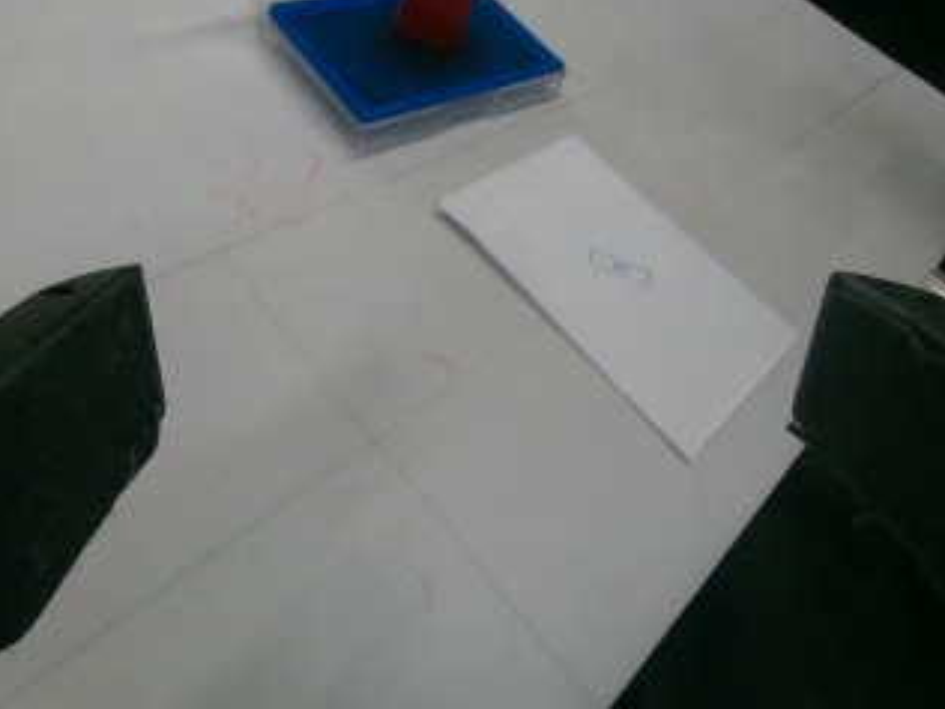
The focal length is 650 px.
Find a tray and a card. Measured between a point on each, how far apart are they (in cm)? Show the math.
Tray: at (399, 67), depth ≈ 30.5 cm
Card: at (614, 285), depth ≈ 28.7 cm
Offset across the image ≈ 14.2 cm
Depth offset = 30.5 - 28.7 = 1.8 cm
Distance = √(offset across the image² + depth offset²) = √(14.2² + 1.8²) = 14.3 cm
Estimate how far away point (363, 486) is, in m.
0.21
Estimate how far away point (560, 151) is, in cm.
32.7
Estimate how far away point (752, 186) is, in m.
0.36
